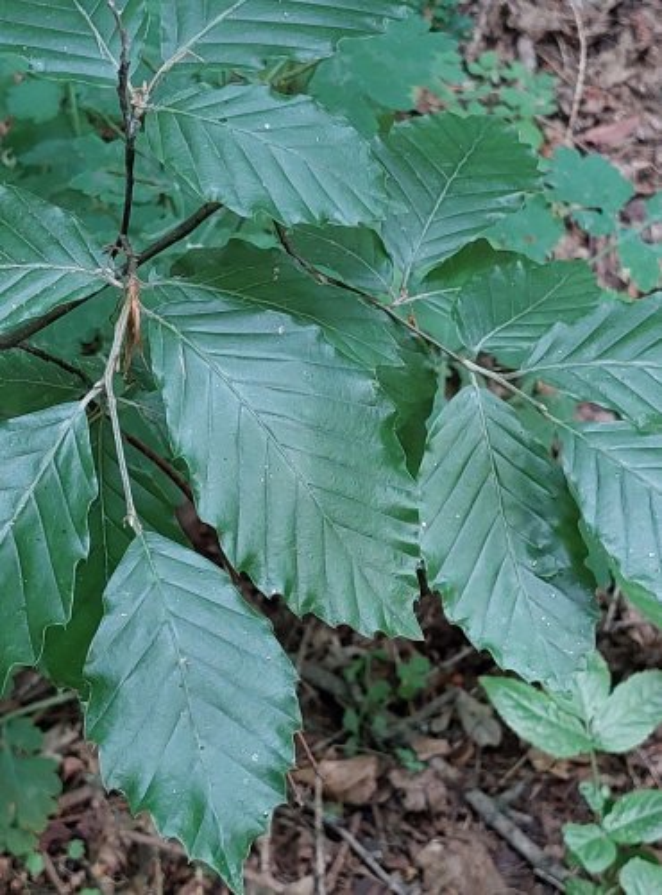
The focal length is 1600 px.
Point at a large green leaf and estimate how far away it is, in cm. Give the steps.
Location: (288, 459)
Edges: (174, 283), (403, 634)
Span in pixels = √((403 - 174)² + (634 - 283)²) = 419 px
Physical span ≈ 10.5 cm
Distance = focal length × physical span / span in pixels = 1600 × 10.5 / 419 = 40.1 cm
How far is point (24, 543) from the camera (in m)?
0.39
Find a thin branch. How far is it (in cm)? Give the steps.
Location: (179, 231)
Edges: (136, 262), (219, 203)
Span in pixels = √((219 - 136)² + (262 - 203)²) = 102 px
Physical span ≈ 2.7 cm
Distance = focal length × physical span / span in pixels = 1600 × 2.7 / 102 = 42.4 cm
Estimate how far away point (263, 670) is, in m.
0.39
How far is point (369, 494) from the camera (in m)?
0.40
